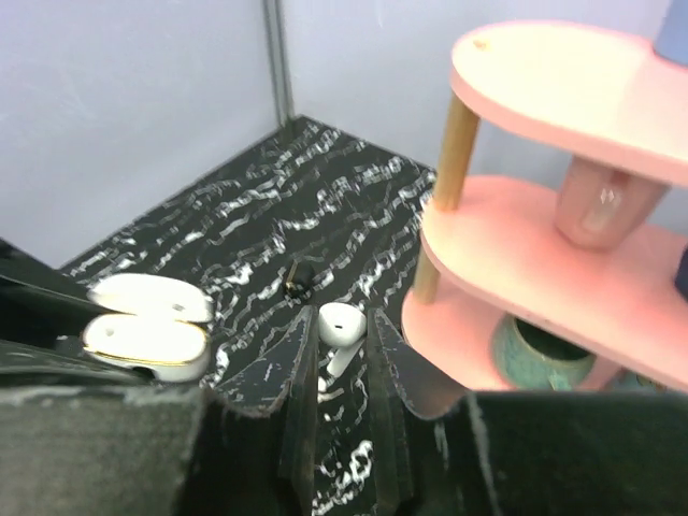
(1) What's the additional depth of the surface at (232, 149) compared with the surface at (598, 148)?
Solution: 61.2 centimeters
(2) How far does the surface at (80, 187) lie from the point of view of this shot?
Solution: 66.3 centimeters
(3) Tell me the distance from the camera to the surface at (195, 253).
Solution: 67.0 centimeters
